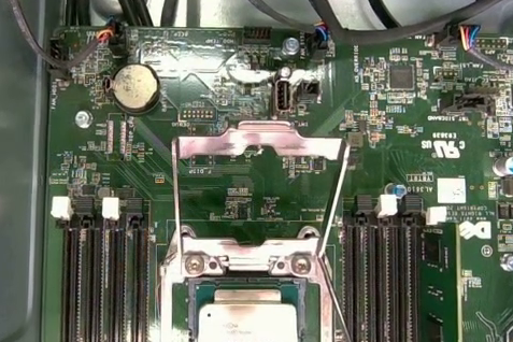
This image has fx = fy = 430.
Give me the width of the round silver coin battery at (x=137, y=86), please. Give it in mm.
=> Around 22 millimeters
distance from camera to the small flat square cpu at (x=248, y=322), in mm?
=> Around 181 millimeters
